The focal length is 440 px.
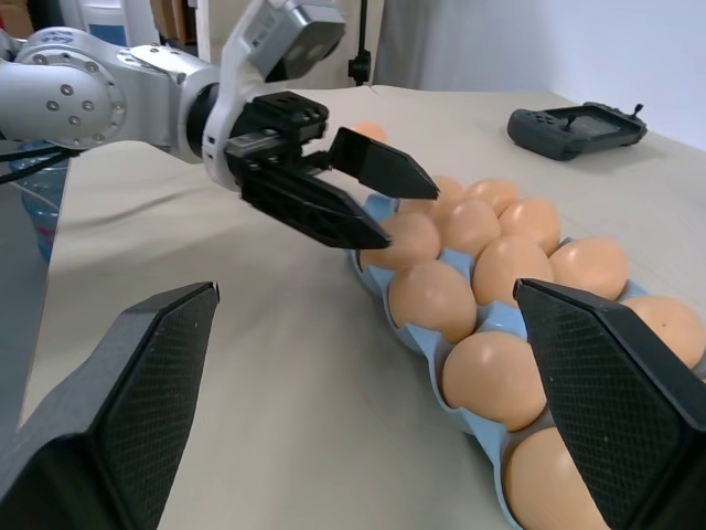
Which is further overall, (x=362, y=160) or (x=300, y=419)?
(x=362, y=160)

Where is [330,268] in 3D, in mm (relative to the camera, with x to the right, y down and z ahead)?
(-10, 4, 296)

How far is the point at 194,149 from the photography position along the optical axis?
10.36 inches

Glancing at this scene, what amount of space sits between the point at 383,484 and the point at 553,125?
0.516m

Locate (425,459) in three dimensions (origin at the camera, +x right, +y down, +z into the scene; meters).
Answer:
(0.035, 0.085, 0.189)

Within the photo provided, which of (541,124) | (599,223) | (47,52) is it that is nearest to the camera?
(47,52)

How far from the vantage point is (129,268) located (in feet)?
0.899

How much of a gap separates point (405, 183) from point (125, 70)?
171 millimetres

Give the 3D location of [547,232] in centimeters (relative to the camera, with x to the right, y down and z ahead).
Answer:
(13.6, -2.1, 29.2)

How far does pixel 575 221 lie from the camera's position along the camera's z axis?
0.403m

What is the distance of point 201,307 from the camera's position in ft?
0.306

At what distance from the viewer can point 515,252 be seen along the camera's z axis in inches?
9.65

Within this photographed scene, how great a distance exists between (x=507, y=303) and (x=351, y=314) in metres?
0.089

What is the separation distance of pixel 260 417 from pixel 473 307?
0.117 m

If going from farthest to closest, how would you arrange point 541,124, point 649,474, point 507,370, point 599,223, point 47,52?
point 541,124
point 599,223
point 47,52
point 507,370
point 649,474

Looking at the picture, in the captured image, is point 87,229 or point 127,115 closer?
point 127,115

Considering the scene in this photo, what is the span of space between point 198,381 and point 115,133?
0.694ft

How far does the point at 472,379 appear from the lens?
186 mm

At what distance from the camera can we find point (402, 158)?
26.5cm

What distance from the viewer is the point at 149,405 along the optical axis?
2.67 inches

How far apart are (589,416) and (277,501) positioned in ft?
0.436

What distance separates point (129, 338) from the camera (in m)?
0.070

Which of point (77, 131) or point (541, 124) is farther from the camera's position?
point (541, 124)
